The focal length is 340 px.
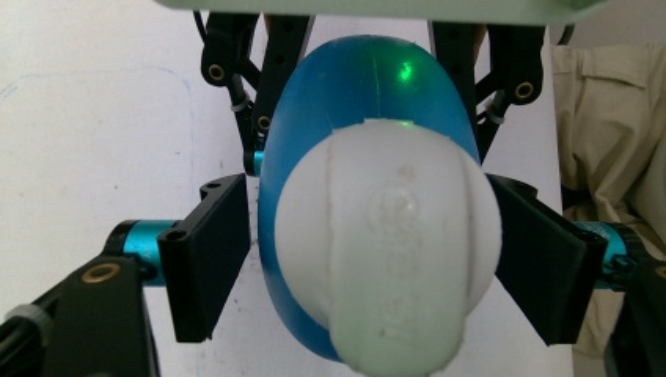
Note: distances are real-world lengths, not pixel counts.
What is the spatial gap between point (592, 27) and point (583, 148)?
1.757ft

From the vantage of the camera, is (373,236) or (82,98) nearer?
(373,236)

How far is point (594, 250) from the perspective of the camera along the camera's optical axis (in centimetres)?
7.0

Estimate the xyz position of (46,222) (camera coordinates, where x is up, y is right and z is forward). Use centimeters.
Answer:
(-2.9, -24.2, 28.6)

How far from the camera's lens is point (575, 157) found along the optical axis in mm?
380

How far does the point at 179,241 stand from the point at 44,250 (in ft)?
0.992

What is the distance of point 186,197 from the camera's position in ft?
0.923

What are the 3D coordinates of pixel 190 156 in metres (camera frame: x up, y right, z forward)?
(0.026, -0.117, 0.284)

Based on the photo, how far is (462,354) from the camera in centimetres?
26.0

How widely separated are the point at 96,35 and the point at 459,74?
1.038ft

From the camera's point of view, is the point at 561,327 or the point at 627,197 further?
the point at 627,197

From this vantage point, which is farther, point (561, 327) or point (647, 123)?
point (647, 123)

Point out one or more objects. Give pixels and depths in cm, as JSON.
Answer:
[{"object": "white cap", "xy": [388, 253], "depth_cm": 5.1}]

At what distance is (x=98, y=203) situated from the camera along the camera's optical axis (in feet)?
0.933

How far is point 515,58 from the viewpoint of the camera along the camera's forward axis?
0.128 metres

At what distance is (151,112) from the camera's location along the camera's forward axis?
0.288m

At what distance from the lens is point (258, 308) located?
0.894 feet

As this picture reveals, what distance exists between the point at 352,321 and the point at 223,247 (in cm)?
4.2
